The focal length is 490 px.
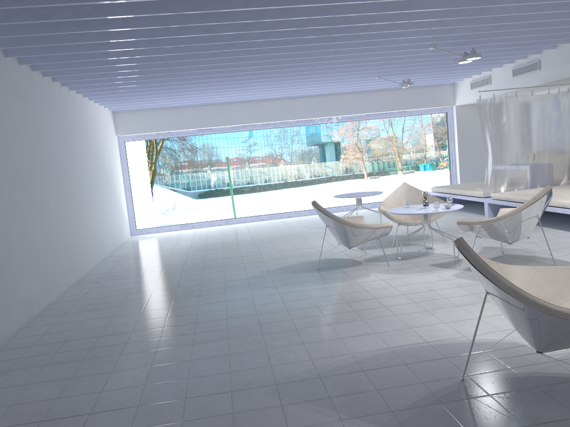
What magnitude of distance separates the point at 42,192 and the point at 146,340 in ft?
8.30

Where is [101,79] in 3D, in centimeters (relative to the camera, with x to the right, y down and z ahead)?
(-240, -176, 647)

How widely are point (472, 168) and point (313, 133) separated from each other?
3.72 metres

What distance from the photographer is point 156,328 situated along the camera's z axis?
394cm

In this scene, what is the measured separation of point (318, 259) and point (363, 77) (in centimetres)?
387

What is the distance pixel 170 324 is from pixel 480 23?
4.41m

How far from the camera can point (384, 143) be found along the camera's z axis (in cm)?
1217

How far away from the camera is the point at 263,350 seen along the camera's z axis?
326 centimetres

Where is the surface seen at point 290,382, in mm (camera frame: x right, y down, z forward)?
(33, 943, 2757)

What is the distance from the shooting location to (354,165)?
1212 centimetres

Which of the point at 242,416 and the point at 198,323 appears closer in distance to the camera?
the point at 242,416

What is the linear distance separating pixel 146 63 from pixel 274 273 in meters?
2.91

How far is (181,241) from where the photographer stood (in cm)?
853

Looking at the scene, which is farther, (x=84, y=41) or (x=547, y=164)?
(x=547, y=164)

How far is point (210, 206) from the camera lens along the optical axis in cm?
1174

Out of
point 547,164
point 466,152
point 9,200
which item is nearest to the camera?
point 9,200

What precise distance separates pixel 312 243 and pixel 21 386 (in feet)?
14.9

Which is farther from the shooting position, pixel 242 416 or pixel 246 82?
pixel 246 82

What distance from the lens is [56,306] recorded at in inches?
194

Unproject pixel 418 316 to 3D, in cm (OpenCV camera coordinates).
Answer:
(98, 76, 361)

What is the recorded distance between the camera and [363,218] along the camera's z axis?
5.91 metres

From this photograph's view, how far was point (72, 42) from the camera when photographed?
4.43m

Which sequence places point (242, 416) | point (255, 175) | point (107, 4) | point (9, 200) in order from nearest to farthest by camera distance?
point (242, 416)
point (107, 4)
point (9, 200)
point (255, 175)
